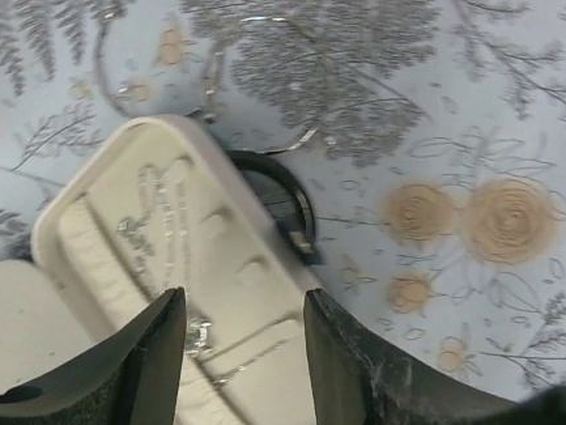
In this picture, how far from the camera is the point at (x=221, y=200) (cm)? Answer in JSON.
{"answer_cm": 20.7}
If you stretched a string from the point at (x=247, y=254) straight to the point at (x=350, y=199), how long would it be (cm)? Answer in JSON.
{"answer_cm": 6.4}
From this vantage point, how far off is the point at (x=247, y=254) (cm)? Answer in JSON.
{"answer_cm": 21.0}
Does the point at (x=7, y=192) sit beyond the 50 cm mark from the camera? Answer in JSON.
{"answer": false}
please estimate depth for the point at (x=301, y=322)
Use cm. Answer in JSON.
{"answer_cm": 20.6}
